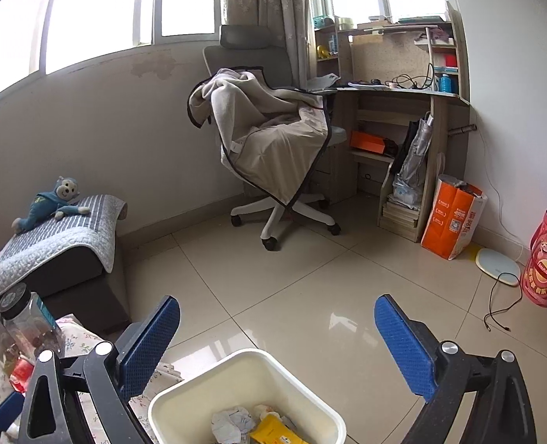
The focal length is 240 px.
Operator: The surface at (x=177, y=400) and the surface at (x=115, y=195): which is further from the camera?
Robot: the surface at (x=115, y=195)
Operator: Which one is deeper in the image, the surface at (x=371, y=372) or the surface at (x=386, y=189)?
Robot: the surface at (x=386, y=189)
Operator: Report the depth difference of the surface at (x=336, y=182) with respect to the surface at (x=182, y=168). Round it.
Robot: 21 cm
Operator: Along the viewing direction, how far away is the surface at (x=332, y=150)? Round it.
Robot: 134 cm
